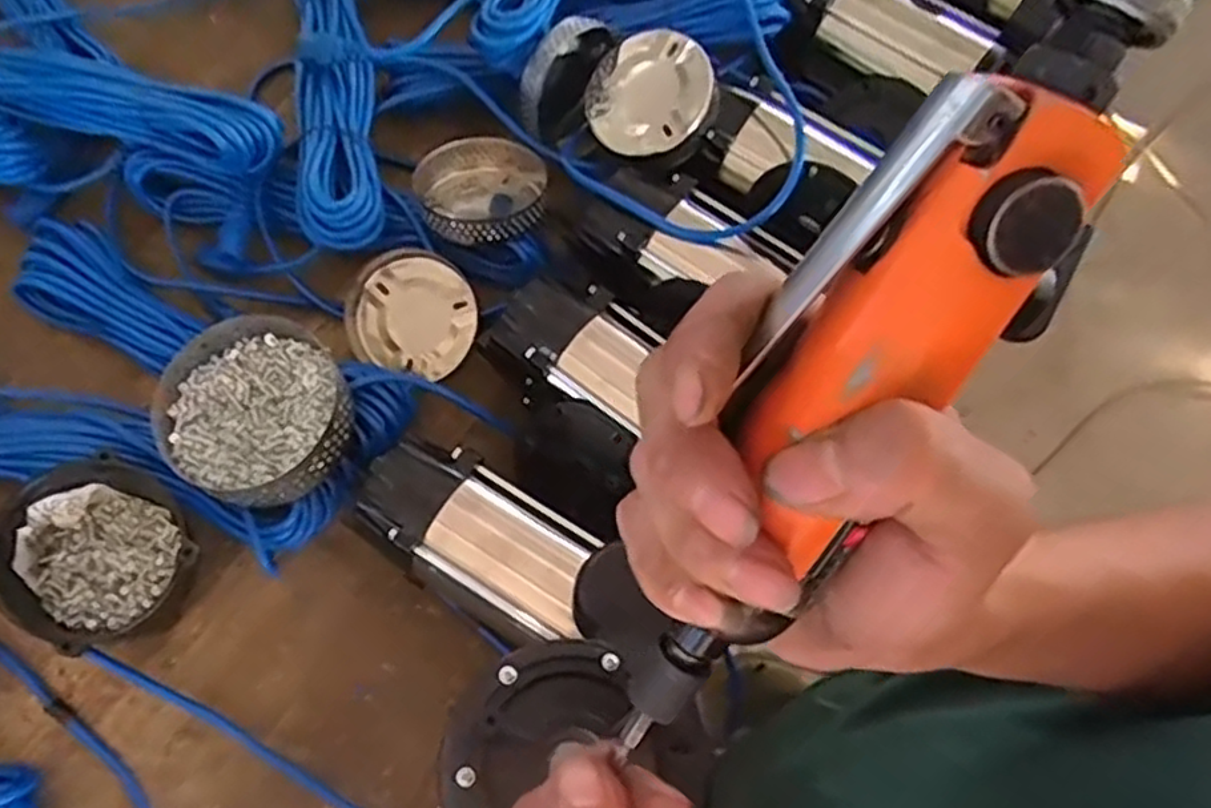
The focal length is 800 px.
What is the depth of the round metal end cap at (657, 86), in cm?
64.9
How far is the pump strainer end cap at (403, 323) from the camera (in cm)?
66.9
